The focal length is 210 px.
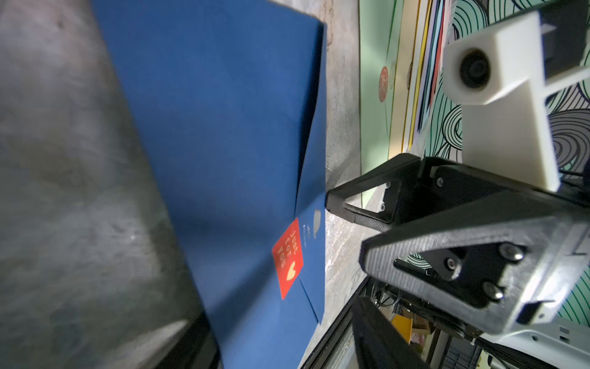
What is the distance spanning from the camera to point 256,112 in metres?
0.08

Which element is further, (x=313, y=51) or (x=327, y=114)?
(x=327, y=114)

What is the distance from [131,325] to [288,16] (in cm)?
12.4

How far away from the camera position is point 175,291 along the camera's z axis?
8.0 cm

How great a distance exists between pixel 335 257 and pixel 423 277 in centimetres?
9.4

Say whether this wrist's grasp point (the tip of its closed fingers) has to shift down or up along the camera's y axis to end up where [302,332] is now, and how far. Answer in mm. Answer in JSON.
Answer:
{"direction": "down", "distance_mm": 63}

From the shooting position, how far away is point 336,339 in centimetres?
25.6

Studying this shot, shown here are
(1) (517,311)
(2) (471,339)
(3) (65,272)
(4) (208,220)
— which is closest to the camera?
(3) (65,272)

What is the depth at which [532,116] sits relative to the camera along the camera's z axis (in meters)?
0.10

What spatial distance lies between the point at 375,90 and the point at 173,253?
0.643 ft

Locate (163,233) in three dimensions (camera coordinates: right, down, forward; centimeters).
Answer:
(-4.4, 1.5, 7.2)

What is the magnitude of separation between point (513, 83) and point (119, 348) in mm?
198

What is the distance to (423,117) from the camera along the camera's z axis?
0.39 meters

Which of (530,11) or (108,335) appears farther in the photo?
(530,11)

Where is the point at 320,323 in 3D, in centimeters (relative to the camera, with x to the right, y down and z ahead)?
(2.9, 12.6, 20.4)

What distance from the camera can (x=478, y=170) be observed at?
0.14 metres

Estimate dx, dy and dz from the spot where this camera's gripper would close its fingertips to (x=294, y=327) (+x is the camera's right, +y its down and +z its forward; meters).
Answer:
(0.003, 0.051, 0.066)

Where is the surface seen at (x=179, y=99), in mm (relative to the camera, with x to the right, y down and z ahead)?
(-34, -25, 62)

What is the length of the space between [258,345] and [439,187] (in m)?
0.16

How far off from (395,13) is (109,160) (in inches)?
9.56

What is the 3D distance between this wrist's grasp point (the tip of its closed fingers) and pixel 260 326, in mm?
43

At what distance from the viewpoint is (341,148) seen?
0.535ft

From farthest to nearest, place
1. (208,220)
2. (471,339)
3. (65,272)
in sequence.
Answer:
(471,339)
(208,220)
(65,272)

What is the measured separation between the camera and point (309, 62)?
106mm

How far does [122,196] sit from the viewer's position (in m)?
0.06

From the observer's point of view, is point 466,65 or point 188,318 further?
point 466,65

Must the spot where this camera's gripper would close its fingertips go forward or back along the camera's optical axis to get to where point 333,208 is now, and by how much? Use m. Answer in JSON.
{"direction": "forward", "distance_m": 0.070}
